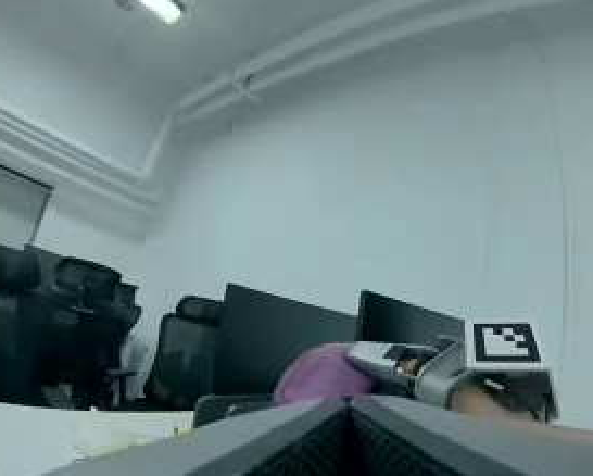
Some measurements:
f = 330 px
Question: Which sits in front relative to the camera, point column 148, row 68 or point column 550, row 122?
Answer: Point column 550, row 122.

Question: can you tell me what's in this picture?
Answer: it's a low, upward-looking view of an office with pale walls, ceiling pipes, mesh chairs, dark monitors, and a hand wearing a device with a square marker next to a rounded purple object.

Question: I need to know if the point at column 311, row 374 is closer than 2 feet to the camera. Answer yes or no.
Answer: Yes.

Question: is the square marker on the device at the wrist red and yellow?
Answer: no, the marker is black and white.

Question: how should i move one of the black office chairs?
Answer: hold it by the backrest or armrests and move it slowly so it doesn't bump the desk.

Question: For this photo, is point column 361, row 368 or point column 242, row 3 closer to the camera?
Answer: Point column 361, row 368.

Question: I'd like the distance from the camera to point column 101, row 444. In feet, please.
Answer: 2.2 feet.

